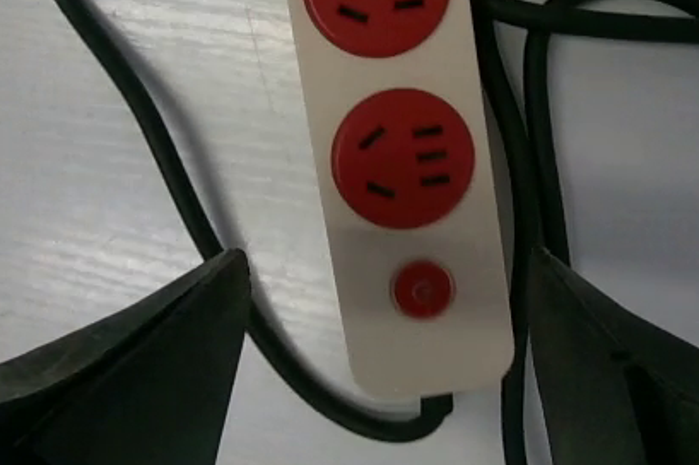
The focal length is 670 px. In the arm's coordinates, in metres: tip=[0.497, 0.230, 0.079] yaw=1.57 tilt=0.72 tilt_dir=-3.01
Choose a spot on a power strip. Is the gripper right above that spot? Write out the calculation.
Power strip: at (378, 33)
Spot straight below the gripper: (400, 238)
Gap right in the image ~ -0.005 m
Gap up in the image ~ 0.052 m
Image right, in the arm's axes = (cos(yaw), sin(yaw)) = (cos(1.57), sin(1.57)) = (0.001, 1.000)
Image up, in the arm's axes = (-sin(yaw), cos(yaw)) = (-1.000, 0.001)
Move = gap right * image right + gap up * image up = -0.005 * (0.001, 1.000) + 0.052 * (-1.000, 0.001) = (-0.052, -0.005) m
Target = tip + move = (0.497, 0.230) + (-0.052, -0.005) = (0.445, 0.225) m
Distance to move = sqrt((-0.052)**2 + (-0.005)**2) = 0.052 m
Lined up (within 0.02 m)? 0.052 >= 0.02, so no
